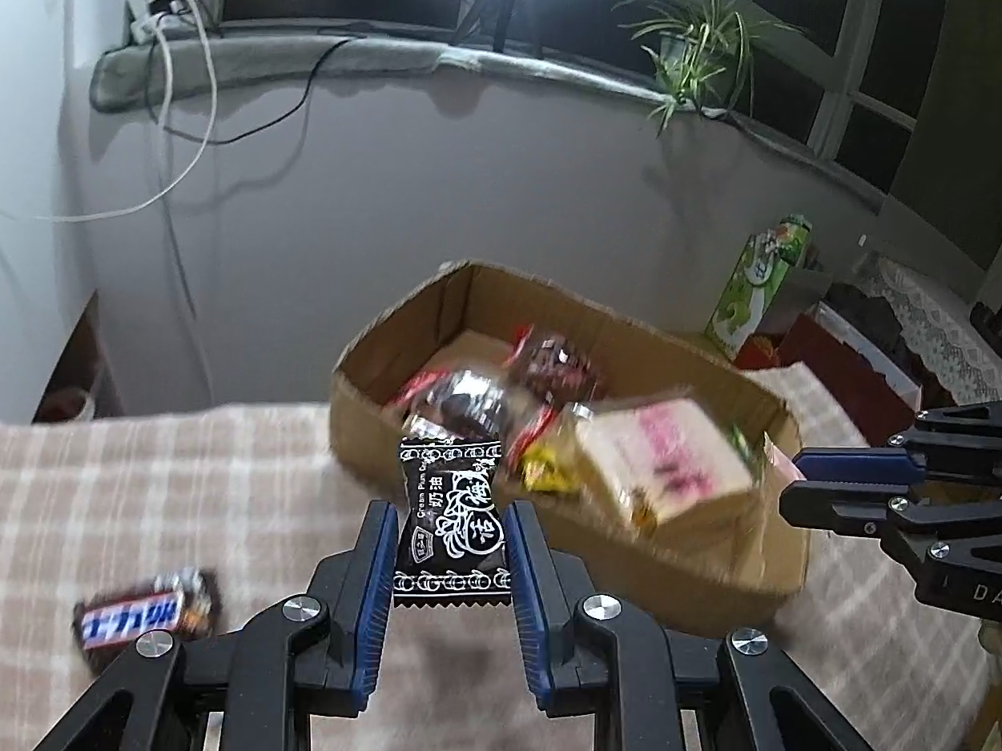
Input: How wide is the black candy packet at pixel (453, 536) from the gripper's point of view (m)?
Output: 0.023 metres
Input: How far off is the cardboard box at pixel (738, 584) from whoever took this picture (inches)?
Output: 6.8 inches
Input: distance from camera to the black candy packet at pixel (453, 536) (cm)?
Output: 11.4 centimetres
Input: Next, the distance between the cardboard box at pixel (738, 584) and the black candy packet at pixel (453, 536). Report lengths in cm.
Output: 14.3 centimetres
